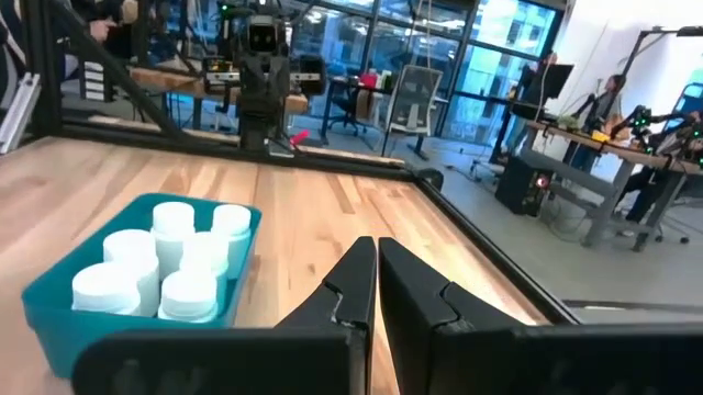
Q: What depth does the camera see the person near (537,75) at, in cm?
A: 396.0 centimeters
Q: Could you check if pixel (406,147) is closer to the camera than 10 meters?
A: yep
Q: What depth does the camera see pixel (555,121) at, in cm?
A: 360.5 centimeters
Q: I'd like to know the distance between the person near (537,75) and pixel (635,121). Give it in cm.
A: 125.2 centimeters
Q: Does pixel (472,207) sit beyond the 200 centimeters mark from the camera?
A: yep
